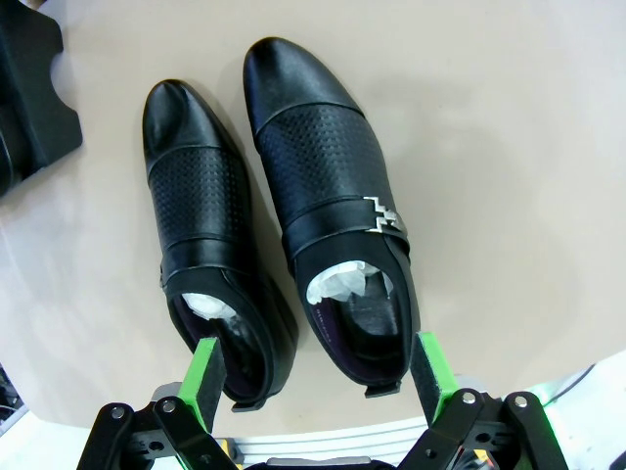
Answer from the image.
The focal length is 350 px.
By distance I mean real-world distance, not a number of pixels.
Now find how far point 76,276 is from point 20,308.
0.181 m
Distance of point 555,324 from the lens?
0.293 m
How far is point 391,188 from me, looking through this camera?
0.283 m
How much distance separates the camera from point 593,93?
0.227 m
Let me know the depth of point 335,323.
0.253 m
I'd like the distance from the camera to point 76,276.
0.363 m
